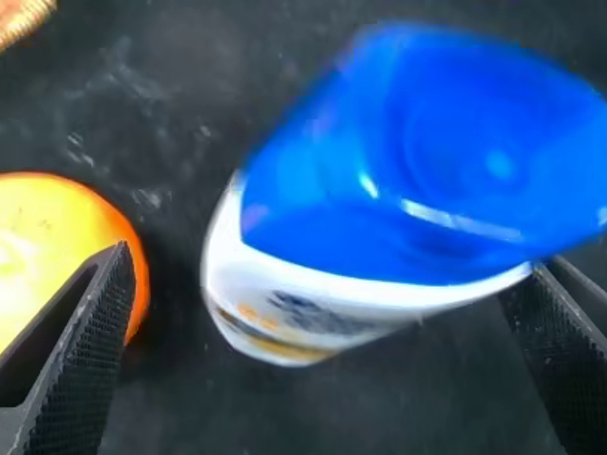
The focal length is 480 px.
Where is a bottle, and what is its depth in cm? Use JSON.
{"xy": [436, 172], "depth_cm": 6.3}
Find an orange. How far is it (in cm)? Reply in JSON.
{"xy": [8, 236], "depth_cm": 14.5}
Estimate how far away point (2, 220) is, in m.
0.146
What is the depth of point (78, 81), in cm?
24.1
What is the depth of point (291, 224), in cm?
7.7
